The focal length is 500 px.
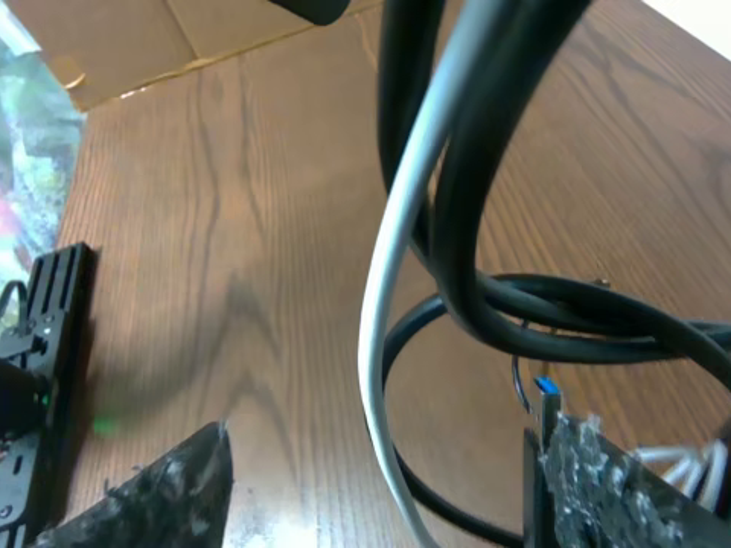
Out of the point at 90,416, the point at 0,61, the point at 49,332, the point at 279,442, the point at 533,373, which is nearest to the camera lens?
the point at 533,373

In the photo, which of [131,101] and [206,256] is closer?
[206,256]

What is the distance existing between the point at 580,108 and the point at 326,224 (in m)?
0.29

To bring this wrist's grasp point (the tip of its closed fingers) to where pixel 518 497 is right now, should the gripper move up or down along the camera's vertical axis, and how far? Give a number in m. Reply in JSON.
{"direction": "down", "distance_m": 0.111}

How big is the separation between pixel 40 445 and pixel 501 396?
0.38 meters

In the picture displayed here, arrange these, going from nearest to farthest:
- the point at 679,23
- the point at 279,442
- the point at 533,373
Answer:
the point at 533,373 → the point at 279,442 → the point at 679,23

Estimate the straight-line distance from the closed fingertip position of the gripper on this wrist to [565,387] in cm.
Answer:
29.6

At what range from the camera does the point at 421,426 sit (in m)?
0.36

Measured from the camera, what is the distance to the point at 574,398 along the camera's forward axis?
1.132 feet

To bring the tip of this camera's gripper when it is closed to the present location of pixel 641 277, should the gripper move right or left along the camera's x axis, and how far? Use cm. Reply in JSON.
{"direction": "right", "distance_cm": 21.7}

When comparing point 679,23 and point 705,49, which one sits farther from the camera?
point 679,23

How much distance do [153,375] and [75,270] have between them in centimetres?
17.5

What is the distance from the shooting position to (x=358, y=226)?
496 millimetres

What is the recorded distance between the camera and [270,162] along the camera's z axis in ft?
1.95

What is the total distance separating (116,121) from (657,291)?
75.3cm

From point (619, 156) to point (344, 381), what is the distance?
331 millimetres

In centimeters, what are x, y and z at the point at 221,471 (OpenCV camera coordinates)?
(-2.4, 3.4, 8.5)

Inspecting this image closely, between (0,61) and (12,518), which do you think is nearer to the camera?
(12,518)

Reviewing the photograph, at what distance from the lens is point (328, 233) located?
1.644ft

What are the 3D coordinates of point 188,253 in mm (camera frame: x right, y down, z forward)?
(-191, -22, 540)

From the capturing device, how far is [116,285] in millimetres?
542

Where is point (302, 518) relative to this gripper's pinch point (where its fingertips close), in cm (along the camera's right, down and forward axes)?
(-4.7, 13.8, 25.4)

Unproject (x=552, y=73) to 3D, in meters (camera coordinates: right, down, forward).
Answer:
(0.214, -0.229, 0.556)

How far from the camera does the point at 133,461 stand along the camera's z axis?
41.2 centimetres

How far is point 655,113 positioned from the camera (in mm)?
480

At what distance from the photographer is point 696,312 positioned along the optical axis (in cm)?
35.6

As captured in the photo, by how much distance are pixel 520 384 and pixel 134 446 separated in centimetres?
31.9
